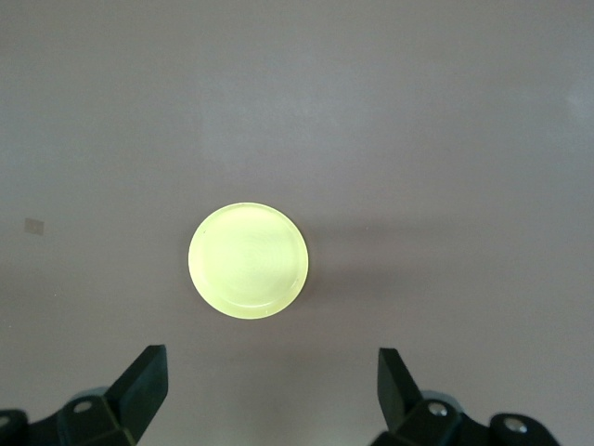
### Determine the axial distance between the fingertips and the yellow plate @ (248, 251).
Approximately 40.3 cm

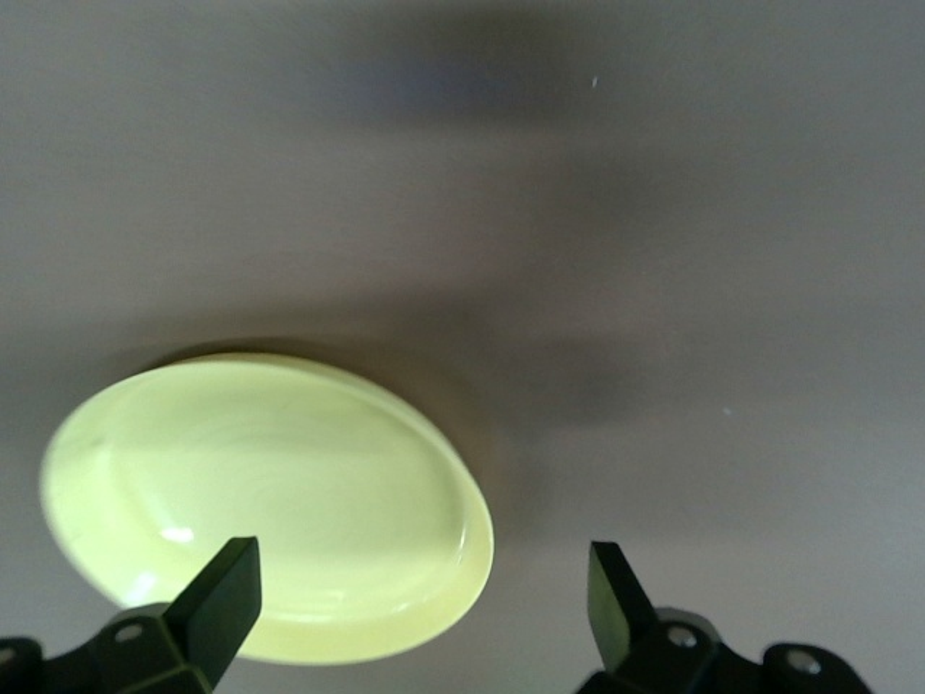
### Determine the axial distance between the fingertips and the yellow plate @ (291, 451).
Approximately 7.1 cm

